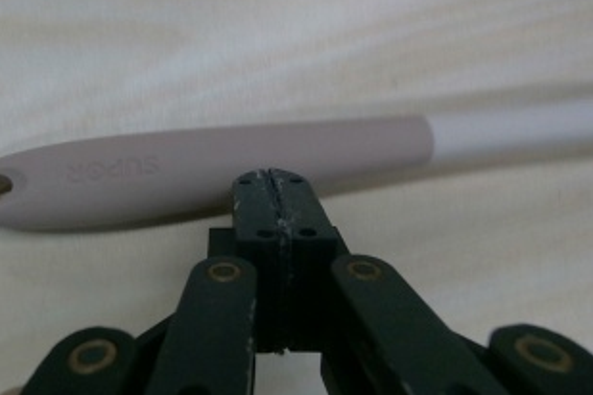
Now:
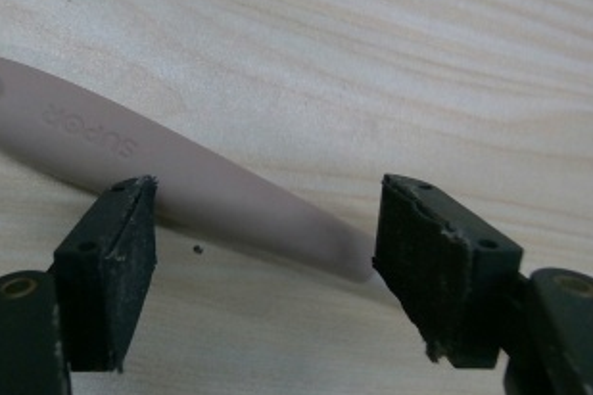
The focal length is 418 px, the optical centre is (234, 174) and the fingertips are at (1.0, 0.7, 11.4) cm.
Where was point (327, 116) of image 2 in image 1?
[325, 1]
